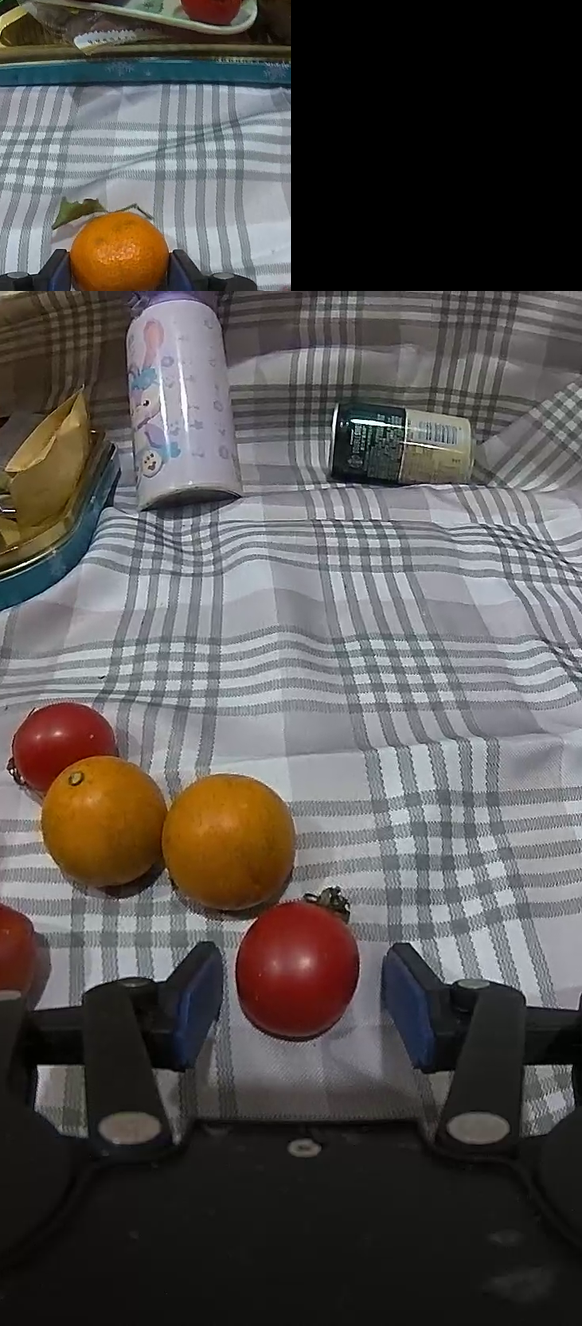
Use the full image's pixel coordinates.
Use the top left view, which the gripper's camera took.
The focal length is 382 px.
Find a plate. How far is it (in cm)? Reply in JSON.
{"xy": [146, 8], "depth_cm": 21.0}
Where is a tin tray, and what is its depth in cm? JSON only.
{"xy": [161, 72], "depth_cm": 23.2}
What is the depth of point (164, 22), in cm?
20.2
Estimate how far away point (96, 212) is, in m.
0.182
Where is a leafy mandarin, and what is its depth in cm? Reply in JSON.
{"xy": [119, 264], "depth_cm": 13.3}
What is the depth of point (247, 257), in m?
0.178
